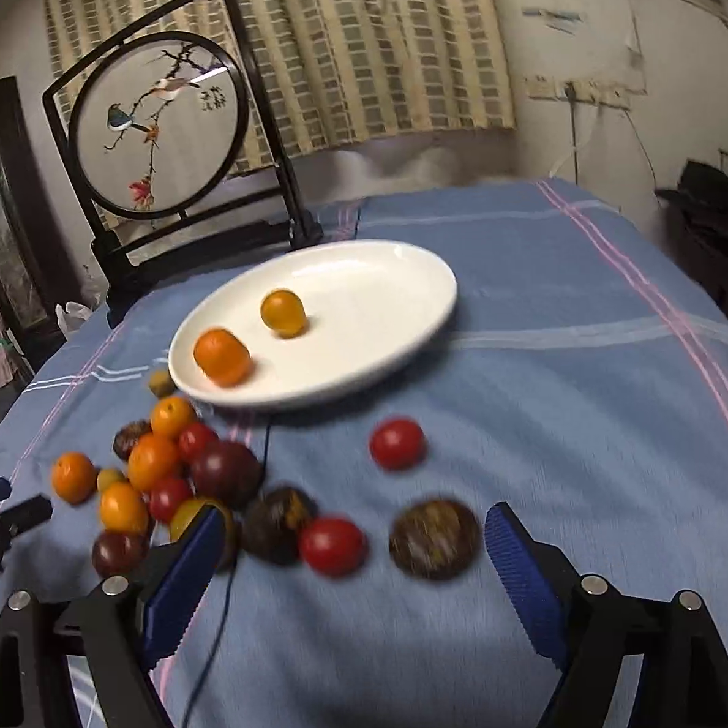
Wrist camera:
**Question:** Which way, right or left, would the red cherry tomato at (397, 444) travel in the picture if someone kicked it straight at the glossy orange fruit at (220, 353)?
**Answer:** left

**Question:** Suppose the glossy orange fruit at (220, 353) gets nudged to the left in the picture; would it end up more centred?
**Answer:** no

